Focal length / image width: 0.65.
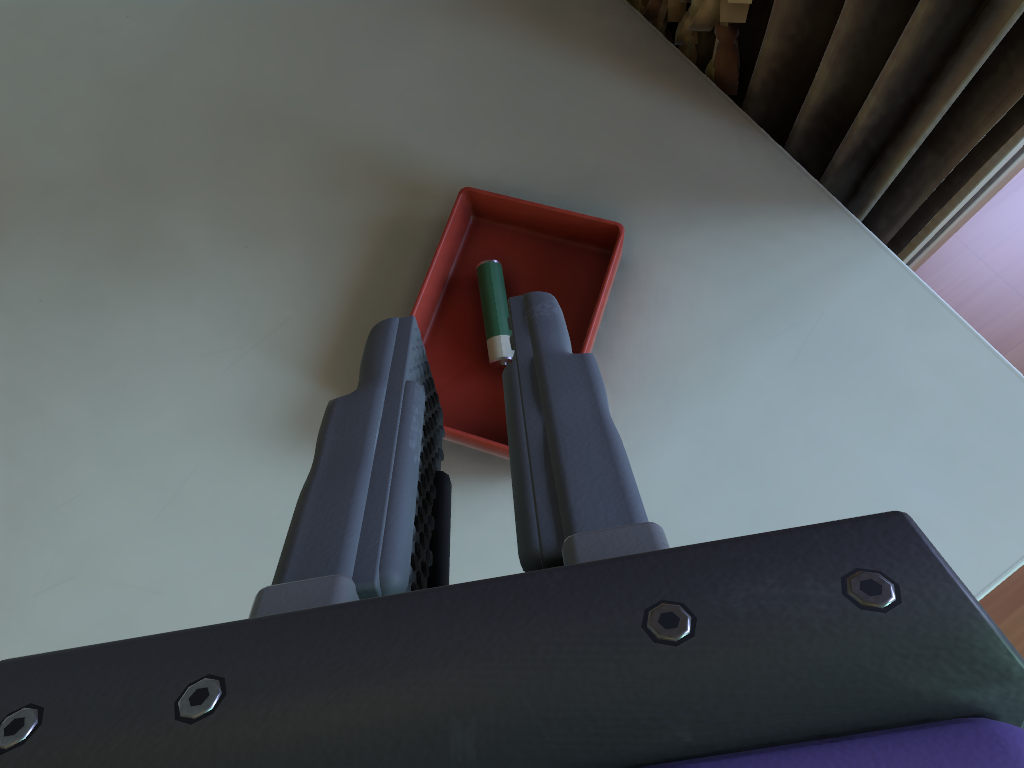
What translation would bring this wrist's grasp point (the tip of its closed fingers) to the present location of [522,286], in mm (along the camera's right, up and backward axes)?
(13, 35, -129)

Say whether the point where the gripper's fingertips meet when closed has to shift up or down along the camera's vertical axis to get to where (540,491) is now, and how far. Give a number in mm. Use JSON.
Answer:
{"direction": "down", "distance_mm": 20}

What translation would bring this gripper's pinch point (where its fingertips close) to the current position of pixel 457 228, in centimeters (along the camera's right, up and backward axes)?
(-1.4, 5.9, -12.8)

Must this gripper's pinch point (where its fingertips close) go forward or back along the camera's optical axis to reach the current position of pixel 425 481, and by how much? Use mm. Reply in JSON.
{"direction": "back", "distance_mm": 32}

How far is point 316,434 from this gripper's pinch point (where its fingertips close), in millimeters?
143

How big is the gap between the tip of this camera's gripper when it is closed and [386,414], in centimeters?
4.2

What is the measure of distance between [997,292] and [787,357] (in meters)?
1.001

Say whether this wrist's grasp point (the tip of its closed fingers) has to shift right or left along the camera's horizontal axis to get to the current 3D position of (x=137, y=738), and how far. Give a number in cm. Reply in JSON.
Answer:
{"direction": "left", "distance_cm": 2.4}

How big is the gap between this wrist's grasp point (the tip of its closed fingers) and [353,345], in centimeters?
14.4

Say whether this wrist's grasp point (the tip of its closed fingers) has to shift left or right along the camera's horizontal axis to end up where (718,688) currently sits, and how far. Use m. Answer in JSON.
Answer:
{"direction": "right", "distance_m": 0.025}

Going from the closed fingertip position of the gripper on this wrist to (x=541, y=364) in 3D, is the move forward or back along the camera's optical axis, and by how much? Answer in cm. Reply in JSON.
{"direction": "back", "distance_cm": 3.6}

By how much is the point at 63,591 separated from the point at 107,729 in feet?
0.831

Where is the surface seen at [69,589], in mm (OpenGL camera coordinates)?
(-175, -81, -265)

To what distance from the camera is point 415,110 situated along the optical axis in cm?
31.7

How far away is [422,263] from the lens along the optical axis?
11.51 inches

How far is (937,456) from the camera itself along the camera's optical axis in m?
0.248

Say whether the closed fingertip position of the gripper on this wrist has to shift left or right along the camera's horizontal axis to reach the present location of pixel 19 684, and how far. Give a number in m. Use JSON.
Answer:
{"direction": "left", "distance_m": 0.040}

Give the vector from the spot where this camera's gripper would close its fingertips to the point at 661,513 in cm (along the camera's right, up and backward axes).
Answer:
(6.5, -5.4, -9.8)

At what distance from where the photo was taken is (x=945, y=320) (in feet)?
0.862

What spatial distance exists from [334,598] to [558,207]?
0.241 meters
